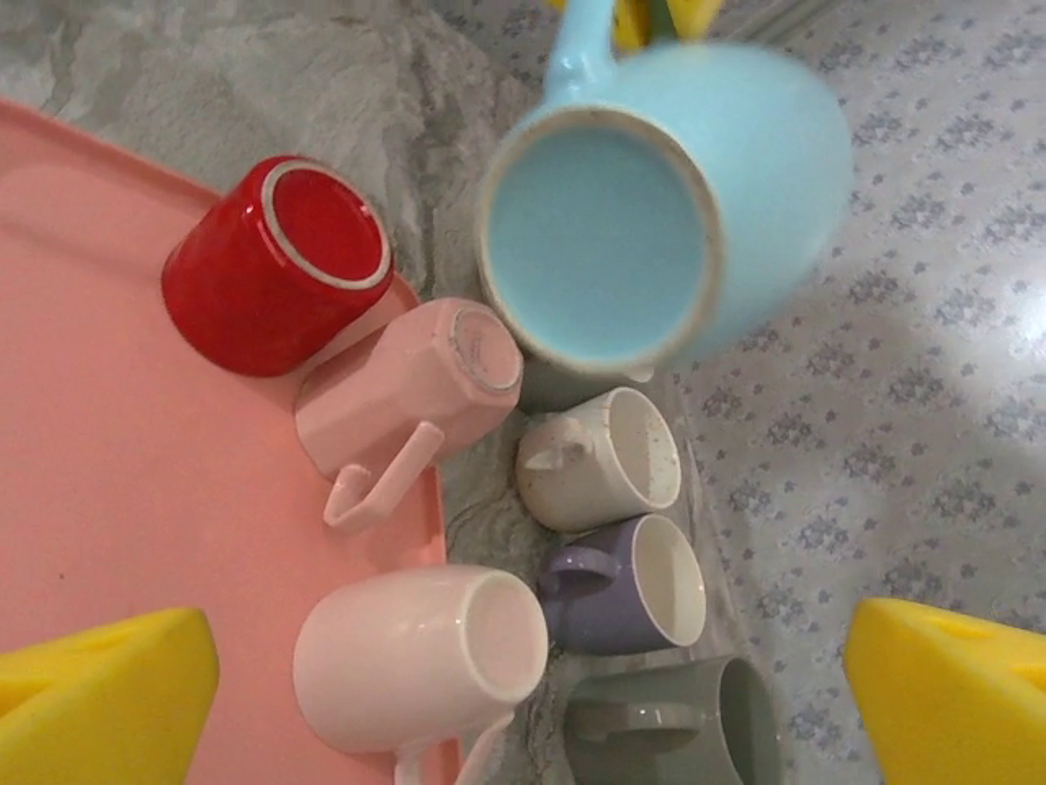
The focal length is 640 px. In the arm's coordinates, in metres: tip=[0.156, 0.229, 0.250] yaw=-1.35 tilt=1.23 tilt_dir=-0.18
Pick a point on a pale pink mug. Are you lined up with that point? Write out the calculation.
Pale pink mug: at (415, 658)
Going straight down, the gripper lands at: (38, 760)
Error right in the picture ≈ 0.098 m
Error up in the picture ≈ 0.035 m
Picture right, in the arm's axes = (cos(yaw), sin(yaw)) = (cos(-1.35), sin(-1.35)) = (0.219, -0.976)
Picture up, in the arm's axes = (-sin(yaw), cos(yaw)) = (0.976, 0.219)
Move = error right × picture right + error up × picture up = 0.098 × (0.219, -0.976) + 0.035 × (0.976, 0.219) = (0.056, -0.088) m
Goal = tip + move = (0.156, 0.229) + (0.056, -0.088) = (0.212, 0.141) m
Length of the move = √(0.056² + (-0.088)²) = 0.104 m
Lined up (within 0.02 m)? 0.104 ≥ 0.02, so no
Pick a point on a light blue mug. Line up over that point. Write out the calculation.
Light blue mug: at (670, 192)
Going straight down, the gripper lands at: (38, 760)
Error right in the picture ≈ 0.004 m
Error up in the picture ≈ 0.075 m
Picture right, in the arm's axes = (cos(yaw), sin(yaw)) = (cos(-1.35), sin(-1.35)) = (0.219, -0.976)
Picture up, in the arm's axes = (-sin(yaw), cos(yaw)) = (0.976, 0.219)
Move = error right × picture right + error up × picture up = 0.004 × (0.219, -0.976) + 0.075 × (0.976, 0.219) = (0.074, 0.013) m
Goal = tip + move = (0.156, 0.229) + (0.074, 0.013) = (0.230, 0.242) m
Length of the move = √(0.074² + 0.013²) = 0.075 m
Lined up to begin with (within 0.02 m)? 0.075 ≥ 0.02, so no
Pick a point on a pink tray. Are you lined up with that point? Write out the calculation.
Pink tray: at (160, 486)
Going straight down, the gripper lands at: (38, 760)
Error right in the picture ≈ 0.008 m
Error up in the picture ≈ 0.107 m
Picture right, in the arm's axes = (cos(yaw), sin(yaw)) = (cos(-1.35), sin(-1.35)) = (0.219, -0.976)
Picture up, in the arm's axes = (-sin(yaw), cos(yaw)) = (0.976, 0.219)
Move = error right × picture right + error up × picture up = 0.008 × (0.219, -0.976) + 0.107 × (0.976, 0.219) = (0.106, 0.016) m
Goal = tip + move = (0.156, 0.229) + (0.106, 0.016) = (0.262, 0.245) m
Length of the move = √(0.106² + 0.016²) = 0.107 m
Lined up (within 0.02 m)? 0.107 ≥ 0.02, so no
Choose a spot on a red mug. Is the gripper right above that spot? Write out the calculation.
Red mug: at (285, 262)
Going straight down, the gripper lands at: (38, 760)
Error right in the picture ≈ 0.003 m
Error up in the picture ≈ 0.183 m
Picture right, in the arm's axes = (cos(yaw), sin(yaw)) = (cos(-1.35), sin(-1.35)) = (0.219, -0.976)
Picture up, in the arm's axes = (-sin(yaw), cos(yaw)) = (0.976, 0.219)
Move = error right × picture right + error up × picture up = 0.003 × (0.219, -0.976) + 0.183 × (0.976, 0.219) = (0.179, 0.037) m
Goal = tip + move = (0.156, 0.229) + (0.179, 0.037) = (0.335, 0.266) m
Length of the move = √(0.179² + 0.037²) = 0.183 m
Lined up (within 0.02 m)? 0.183 ≥ 0.02, so no
